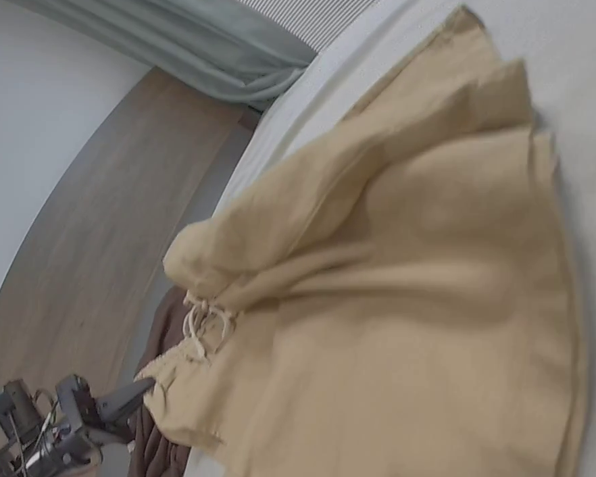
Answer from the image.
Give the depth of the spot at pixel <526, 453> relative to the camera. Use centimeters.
The spot at pixel <526, 453> sits about 7.0 centimeters away.

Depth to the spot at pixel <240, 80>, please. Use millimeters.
That's 1308 millimeters.

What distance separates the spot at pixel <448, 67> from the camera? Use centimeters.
Close to 24.9 centimeters.

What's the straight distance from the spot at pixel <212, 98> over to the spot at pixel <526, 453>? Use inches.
Just about 58.9 inches.

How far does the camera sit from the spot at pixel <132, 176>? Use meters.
1.155 meters or so.

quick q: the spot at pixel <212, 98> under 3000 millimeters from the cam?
Yes

